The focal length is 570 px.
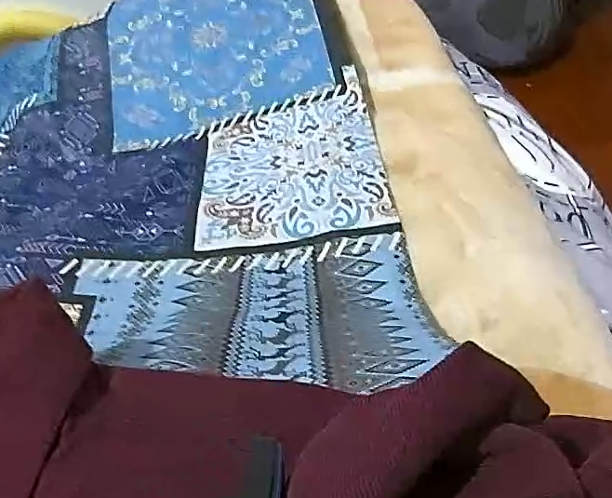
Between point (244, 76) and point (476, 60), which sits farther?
point (476, 60)

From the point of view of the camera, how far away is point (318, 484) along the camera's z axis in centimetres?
9.2

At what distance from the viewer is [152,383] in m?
0.19

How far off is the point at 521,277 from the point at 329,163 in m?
0.15

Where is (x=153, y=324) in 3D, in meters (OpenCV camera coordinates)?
(-0.076, 0.036, 0.277)

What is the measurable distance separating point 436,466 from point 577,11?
1.37 m

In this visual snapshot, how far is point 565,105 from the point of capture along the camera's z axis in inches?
40.79

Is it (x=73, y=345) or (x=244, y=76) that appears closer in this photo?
(x=73, y=345)

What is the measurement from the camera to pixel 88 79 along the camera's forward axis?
0.48 metres

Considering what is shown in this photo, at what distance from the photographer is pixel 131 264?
13.03 inches

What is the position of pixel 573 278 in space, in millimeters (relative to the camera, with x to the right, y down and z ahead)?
(156, 14, 310)

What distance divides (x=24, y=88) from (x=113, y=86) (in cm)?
10.0

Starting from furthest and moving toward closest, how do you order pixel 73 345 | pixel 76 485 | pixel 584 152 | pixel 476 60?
pixel 476 60
pixel 584 152
pixel 73 345
pixel 76 485

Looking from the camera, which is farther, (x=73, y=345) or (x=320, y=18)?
(x=320, y=18)

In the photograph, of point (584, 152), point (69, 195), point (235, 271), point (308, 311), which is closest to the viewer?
point (308, 311)

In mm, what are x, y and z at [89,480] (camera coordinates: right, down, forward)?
(-68, 71, 160)

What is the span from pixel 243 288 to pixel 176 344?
0.06 m

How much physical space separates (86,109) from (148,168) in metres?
0.11

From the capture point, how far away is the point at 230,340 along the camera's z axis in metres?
0.25

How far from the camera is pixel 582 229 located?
1.329 ft

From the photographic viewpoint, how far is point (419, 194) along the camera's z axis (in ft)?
1.17

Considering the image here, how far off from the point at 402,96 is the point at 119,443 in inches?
13.56

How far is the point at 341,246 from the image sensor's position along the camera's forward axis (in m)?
0.33
